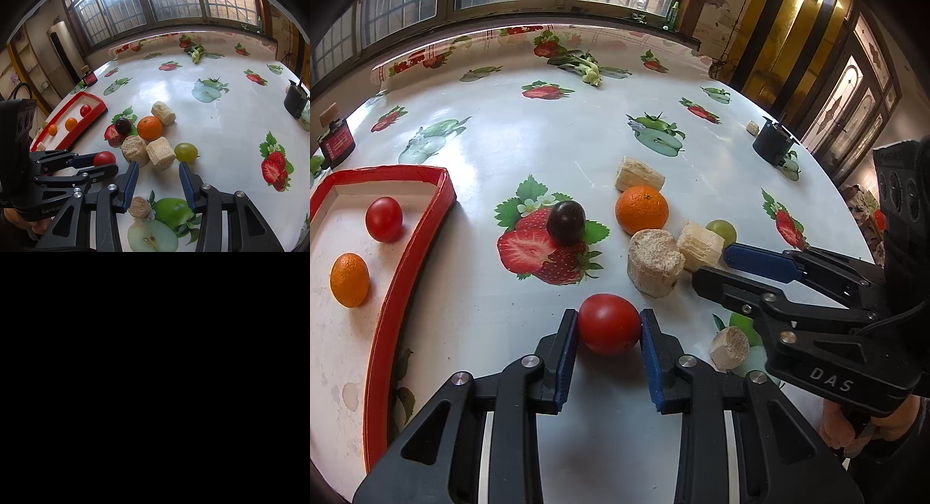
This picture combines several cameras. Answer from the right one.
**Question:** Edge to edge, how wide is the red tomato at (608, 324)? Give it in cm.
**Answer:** Somewhere near 3.0 centimetres.

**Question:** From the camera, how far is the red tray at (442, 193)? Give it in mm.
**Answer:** Depth: 123 millimetres.

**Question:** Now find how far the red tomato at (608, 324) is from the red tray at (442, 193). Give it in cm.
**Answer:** It's about 12.9 centimetres.

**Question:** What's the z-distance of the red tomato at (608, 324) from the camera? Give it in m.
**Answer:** 0.102 metres, roughly.

